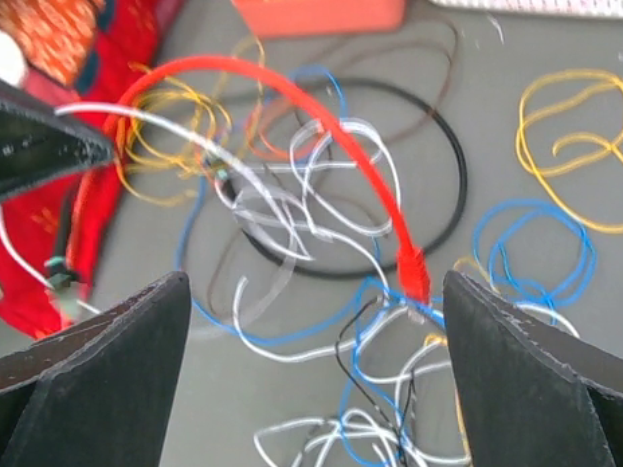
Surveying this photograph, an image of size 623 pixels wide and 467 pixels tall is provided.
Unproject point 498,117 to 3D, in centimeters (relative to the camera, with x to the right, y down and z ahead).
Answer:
(17.3, -10.7, 47.6)

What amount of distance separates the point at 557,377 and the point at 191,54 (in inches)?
24.93

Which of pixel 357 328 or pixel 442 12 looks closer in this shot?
pixel 357 328

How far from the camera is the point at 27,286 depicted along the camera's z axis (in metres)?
0.534

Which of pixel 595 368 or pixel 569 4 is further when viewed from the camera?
pixel 569 4

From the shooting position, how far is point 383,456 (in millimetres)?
401

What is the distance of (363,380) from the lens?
42.7cm

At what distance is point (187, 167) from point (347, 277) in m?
0.225

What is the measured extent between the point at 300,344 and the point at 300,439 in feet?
0.248

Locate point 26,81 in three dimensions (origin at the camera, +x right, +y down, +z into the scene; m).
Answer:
(-0.291, -0.156, 0.536)

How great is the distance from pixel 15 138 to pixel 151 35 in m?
0.412

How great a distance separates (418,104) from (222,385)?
31.9 cm

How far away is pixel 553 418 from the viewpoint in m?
0.078

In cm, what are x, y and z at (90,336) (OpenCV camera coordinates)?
(-4.0, 1.8, 9.6)

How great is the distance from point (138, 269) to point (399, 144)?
288 millimetres

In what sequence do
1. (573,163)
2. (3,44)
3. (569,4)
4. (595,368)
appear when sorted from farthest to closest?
1. (3,44)
2. (569,4)
3. (573,163)
4. (595,368)

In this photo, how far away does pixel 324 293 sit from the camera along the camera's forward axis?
1.529ft

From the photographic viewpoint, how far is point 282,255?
19.41 inches

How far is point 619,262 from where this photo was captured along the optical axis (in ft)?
1.307

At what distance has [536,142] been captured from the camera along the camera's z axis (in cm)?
45.6

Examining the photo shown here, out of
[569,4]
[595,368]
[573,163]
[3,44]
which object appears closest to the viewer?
[595,368]

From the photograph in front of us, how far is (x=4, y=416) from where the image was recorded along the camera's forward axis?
0.209 feet

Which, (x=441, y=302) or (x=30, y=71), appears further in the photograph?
(x=30, y=71)
